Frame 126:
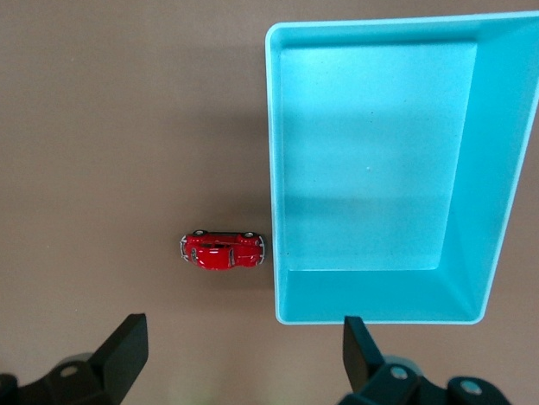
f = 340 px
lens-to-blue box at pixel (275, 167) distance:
339 millimetres
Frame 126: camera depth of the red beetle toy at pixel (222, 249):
438 millimetres
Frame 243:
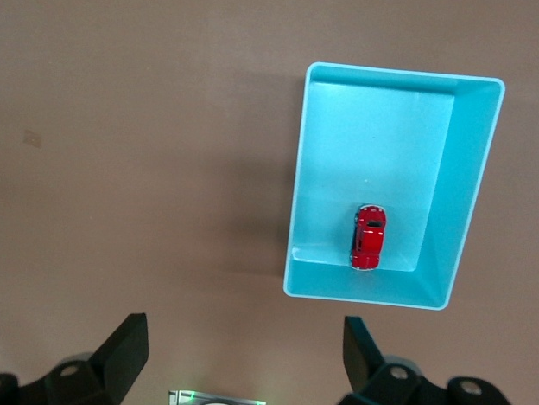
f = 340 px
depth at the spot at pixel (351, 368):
132 millimetres
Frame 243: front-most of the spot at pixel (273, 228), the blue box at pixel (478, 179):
The blue box at pixel (478, 179)
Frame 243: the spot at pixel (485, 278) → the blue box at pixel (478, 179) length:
242 millimetres
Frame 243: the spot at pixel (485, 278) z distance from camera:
571 millimetres
